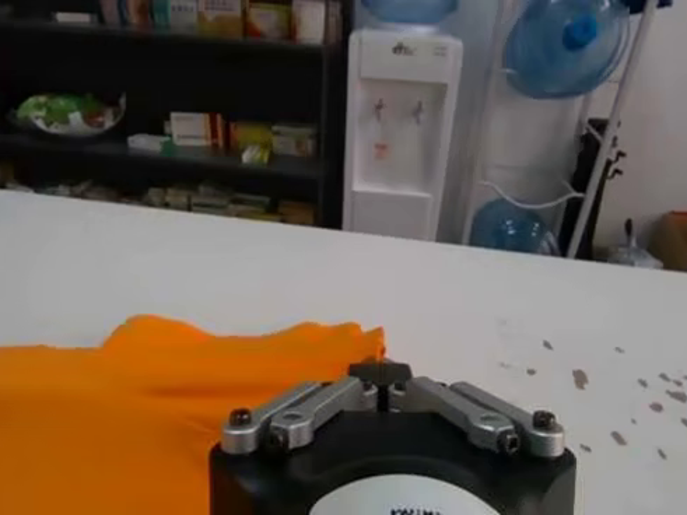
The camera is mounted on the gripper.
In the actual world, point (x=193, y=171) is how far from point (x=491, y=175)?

1.17 m

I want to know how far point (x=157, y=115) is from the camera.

1.77 m

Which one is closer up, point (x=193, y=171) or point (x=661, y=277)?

Point (x=661, y=277)

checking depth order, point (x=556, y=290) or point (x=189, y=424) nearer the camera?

Point (x=189, y=424)

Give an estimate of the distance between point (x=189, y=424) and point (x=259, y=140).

1.52 m

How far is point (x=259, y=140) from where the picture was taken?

1.65 m

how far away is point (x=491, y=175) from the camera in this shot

1.69 m

